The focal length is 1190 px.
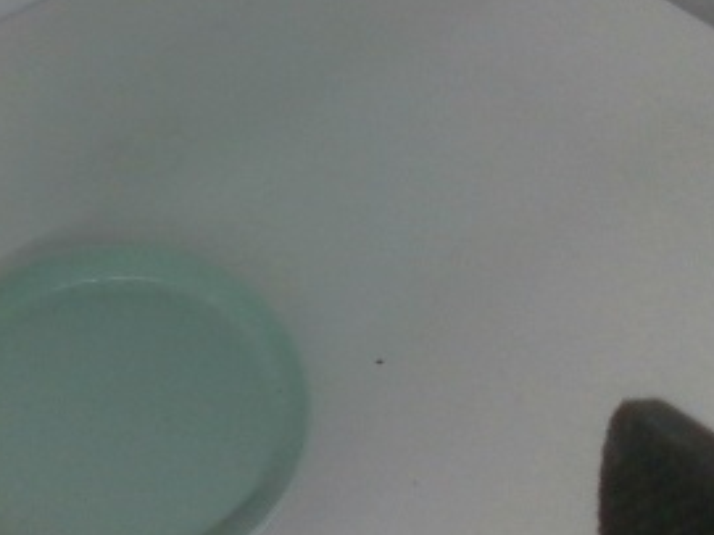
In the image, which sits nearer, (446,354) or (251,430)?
(251,430)

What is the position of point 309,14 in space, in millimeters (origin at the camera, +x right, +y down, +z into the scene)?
(-31, -167, 780)

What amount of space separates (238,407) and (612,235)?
237 mm

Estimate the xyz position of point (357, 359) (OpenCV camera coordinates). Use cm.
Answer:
(0.0, 4.7, 61.2)

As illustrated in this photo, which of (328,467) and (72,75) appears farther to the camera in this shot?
(72,75)

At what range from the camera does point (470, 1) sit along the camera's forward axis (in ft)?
2.637

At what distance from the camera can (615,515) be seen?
0.391 feet

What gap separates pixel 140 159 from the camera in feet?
2.241

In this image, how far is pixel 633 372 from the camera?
624mm

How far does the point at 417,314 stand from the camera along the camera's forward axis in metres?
0.632

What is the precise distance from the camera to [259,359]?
1.967ft

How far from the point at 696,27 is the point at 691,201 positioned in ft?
0.527

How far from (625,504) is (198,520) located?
0.447m

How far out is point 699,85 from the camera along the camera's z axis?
0.771m

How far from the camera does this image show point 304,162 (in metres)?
0.695

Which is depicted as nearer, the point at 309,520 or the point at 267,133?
the point at 309,520

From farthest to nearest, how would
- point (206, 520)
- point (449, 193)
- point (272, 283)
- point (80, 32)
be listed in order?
1. point (80, 32)
2. point (449, 193)
3. point (272, 283)
4. point (206, 520)

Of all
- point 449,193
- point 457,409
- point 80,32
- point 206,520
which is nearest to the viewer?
point 206,520

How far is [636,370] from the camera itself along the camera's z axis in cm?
62.6

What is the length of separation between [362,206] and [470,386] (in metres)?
0.127

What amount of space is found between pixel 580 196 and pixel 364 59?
0.162m

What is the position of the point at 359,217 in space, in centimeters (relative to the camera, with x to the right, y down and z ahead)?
(0.1, -2.8, 67.2)

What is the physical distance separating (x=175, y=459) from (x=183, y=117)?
234mm
